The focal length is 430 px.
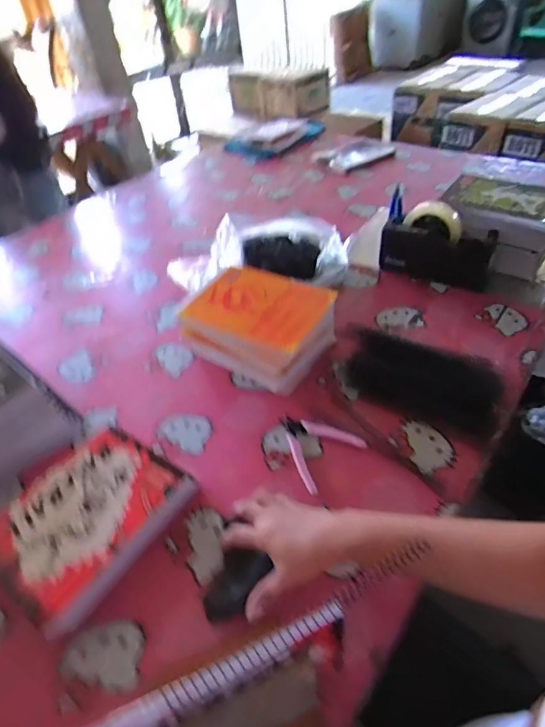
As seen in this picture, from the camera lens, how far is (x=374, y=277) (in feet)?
2.859

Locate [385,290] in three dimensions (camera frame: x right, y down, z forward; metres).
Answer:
(0.220, -0.143, 0.842)

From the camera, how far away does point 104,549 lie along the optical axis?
18.08 inches

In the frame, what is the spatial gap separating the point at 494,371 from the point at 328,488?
310 mm

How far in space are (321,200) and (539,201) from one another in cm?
55.1

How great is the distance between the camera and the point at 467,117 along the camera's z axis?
71.43 inches

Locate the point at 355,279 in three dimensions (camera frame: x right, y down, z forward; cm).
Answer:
(16.5, -16.6, 85.7)

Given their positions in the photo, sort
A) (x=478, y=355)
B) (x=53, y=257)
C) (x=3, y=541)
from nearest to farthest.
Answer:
1. (x=3, y=541)
2. (x=478, y=355)
3. (x=53, y=257)

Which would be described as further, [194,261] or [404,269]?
[194,261]

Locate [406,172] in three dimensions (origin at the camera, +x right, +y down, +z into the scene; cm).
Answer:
(35.8, -51.1, 115.4)

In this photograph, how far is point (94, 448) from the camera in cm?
55.3

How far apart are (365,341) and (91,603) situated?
499 mm

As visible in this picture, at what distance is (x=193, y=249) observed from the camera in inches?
38.12

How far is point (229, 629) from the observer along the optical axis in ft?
1.425

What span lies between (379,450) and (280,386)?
16.4cm

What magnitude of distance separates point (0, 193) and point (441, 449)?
1805mm

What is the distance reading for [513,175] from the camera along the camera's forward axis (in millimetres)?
1189

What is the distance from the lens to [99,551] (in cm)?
46.1

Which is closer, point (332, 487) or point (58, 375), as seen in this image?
point (332, 487)

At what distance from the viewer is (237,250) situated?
2.998 ft

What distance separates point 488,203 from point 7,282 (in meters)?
1.016

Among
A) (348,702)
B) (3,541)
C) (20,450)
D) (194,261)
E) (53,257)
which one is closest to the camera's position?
(348,702)

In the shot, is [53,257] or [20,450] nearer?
[20,450]
